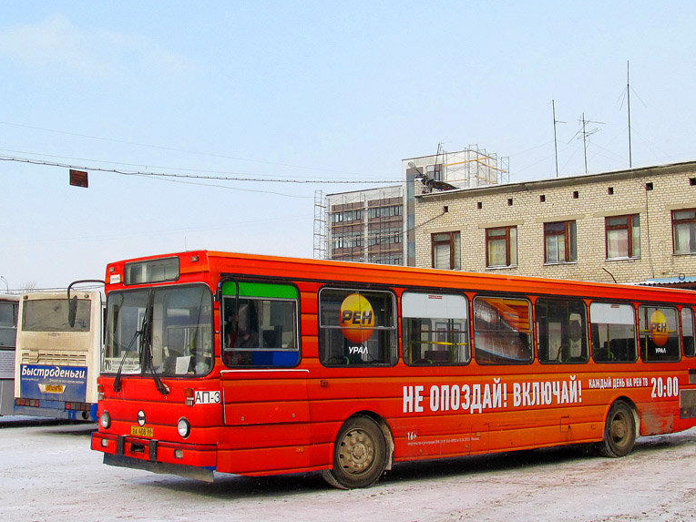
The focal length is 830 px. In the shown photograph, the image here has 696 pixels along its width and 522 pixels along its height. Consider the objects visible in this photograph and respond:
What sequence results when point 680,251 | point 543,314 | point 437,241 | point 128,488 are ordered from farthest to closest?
point 437,241, point 680,251, point 543,314, point 128,488

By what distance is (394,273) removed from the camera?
11129 mm

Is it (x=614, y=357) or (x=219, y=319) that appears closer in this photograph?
(x=219, y=319)

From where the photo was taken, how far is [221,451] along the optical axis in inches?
357

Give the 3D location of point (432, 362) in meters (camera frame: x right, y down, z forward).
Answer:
(1.15, 1.38, 11.35)

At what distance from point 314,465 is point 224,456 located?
1.26m

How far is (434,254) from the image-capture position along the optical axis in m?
40.1

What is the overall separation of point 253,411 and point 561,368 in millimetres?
5704

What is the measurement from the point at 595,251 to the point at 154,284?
28267 millimetres

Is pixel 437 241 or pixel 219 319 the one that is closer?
pixel 219 319

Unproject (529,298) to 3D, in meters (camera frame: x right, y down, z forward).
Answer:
(2.79, 0.57, 12.74)

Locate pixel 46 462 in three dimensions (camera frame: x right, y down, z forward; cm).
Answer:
(-464, 310, 1297)

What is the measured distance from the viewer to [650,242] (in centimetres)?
3382

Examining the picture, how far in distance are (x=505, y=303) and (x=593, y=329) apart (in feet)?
7.05

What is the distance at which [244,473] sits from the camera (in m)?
9.23

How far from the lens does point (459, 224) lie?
3893 cm

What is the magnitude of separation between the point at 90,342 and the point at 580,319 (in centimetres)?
922

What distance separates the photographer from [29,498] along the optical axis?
31.5ft

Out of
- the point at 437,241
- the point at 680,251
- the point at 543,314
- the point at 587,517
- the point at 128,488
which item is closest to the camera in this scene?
the point at 587,517

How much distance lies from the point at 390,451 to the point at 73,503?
3.86 metres

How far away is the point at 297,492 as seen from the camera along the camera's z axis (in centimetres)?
1030

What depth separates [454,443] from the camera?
1151 cm

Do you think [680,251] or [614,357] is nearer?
[614,357]
